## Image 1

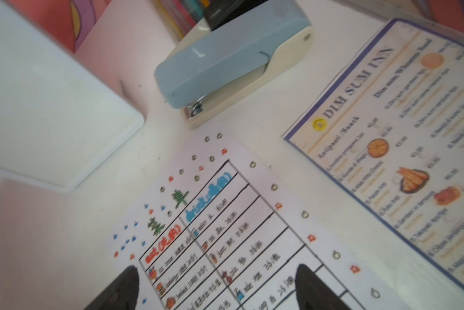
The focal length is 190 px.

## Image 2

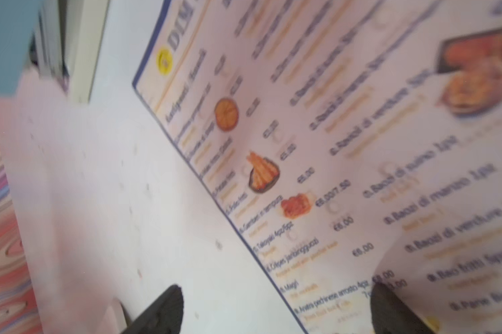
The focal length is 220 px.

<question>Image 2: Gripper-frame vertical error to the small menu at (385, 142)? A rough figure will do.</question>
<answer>up: 59 millimeters</answer>
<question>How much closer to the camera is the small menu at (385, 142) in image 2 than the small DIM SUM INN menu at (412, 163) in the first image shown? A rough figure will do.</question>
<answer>71 millimeters</answer>
